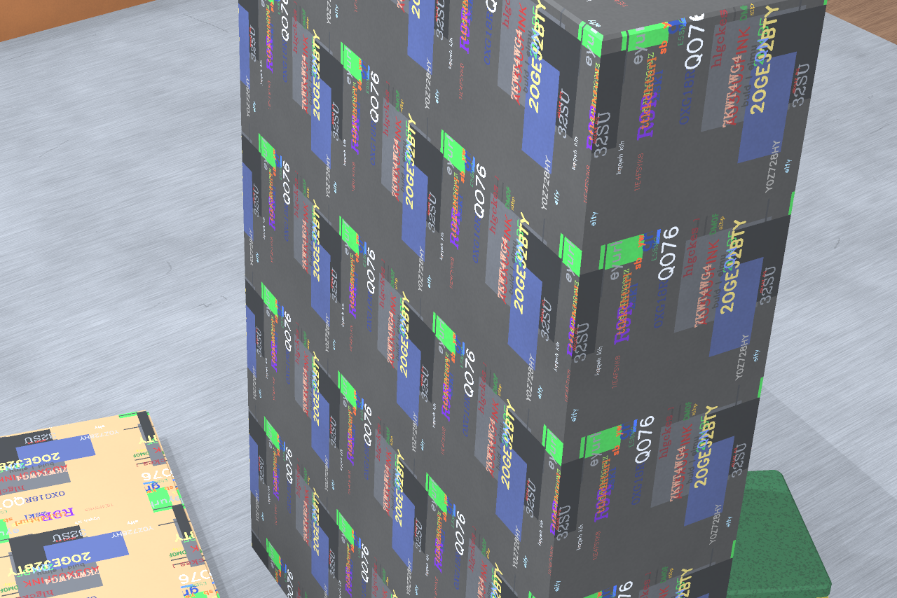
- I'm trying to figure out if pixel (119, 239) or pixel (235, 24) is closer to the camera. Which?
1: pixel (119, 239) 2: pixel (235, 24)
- 1: pixel (119, 239)
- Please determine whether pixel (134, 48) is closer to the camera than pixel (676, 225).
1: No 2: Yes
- 1: No
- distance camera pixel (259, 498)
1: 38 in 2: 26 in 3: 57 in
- 2: 26 in
